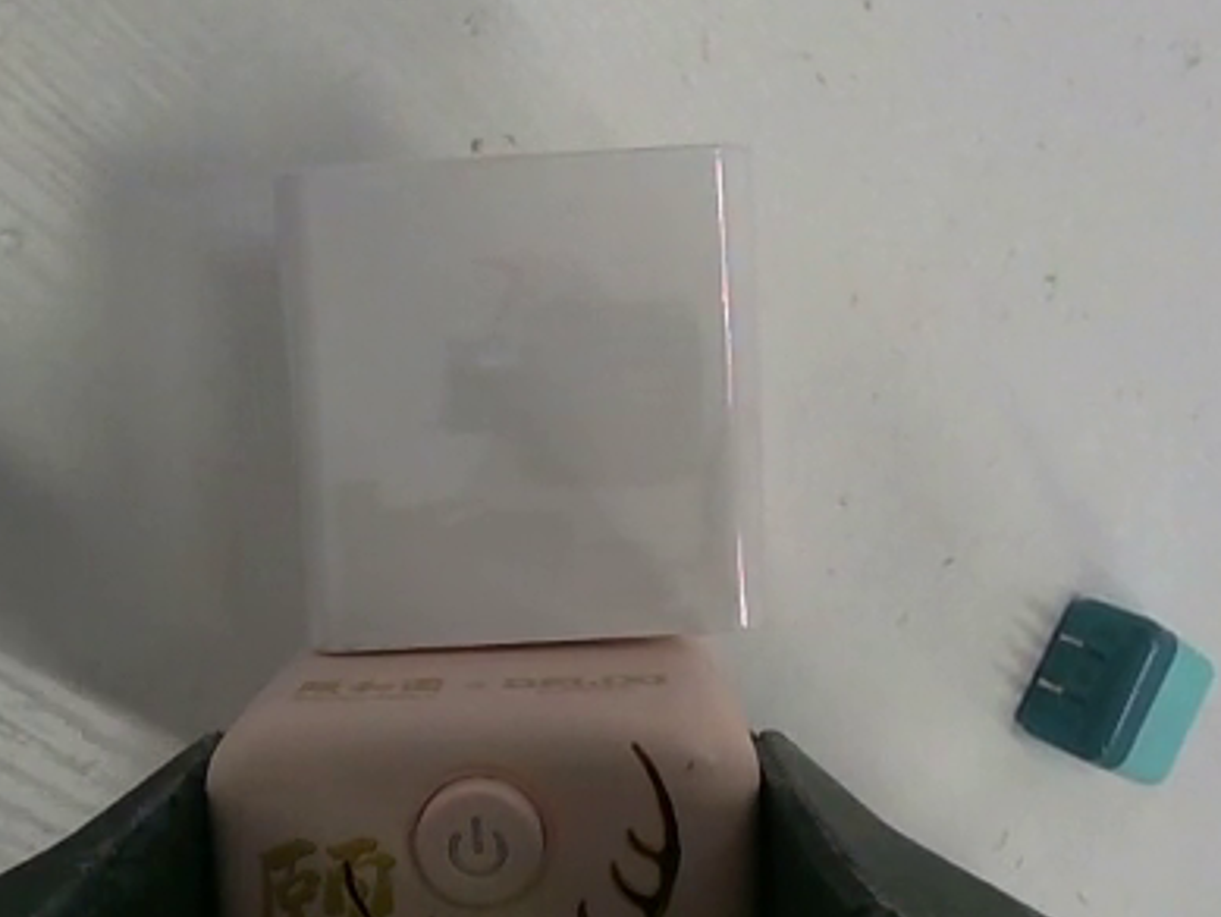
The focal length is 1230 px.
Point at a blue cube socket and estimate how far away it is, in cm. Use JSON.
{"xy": [1115, 695], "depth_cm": 31.5}
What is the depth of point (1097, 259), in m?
0.29
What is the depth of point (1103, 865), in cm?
38.7
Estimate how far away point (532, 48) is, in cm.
19.6
